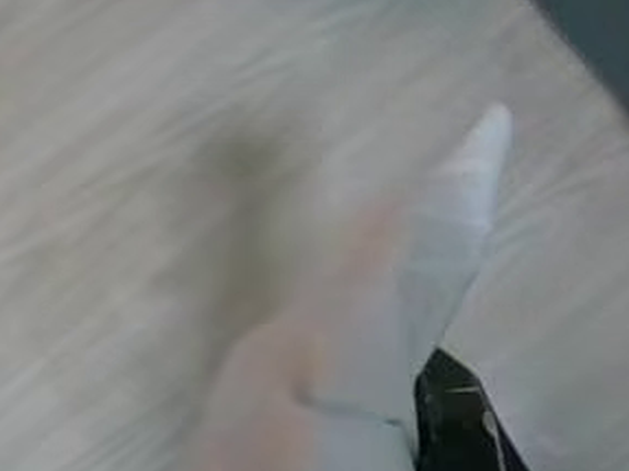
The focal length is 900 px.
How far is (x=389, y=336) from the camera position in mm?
82

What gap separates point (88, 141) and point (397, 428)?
587 mm

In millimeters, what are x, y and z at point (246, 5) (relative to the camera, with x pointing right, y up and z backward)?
(-47, 164, -647)

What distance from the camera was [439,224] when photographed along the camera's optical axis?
9.7 cm

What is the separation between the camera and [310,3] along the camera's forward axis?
2.114 feet

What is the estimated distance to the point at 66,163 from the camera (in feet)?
2.071

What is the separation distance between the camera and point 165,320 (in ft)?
1.989

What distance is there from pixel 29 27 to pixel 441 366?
0.626 m

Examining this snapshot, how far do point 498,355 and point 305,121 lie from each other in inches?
8.16

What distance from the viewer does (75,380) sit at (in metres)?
0.602

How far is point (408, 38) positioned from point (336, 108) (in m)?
0.071

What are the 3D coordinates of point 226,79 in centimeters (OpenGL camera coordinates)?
(-6.0, 11.0, -63.7)

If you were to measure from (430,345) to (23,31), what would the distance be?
62.6 cm

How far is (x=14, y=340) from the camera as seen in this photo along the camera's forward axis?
61.0 centimetres

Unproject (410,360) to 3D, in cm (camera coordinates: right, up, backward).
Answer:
(0.9, -1.1, -8.2)

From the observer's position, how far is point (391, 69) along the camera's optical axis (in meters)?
0.631

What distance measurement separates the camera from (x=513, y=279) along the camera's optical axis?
59.8 centimetres

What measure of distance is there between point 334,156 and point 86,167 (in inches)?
6.79
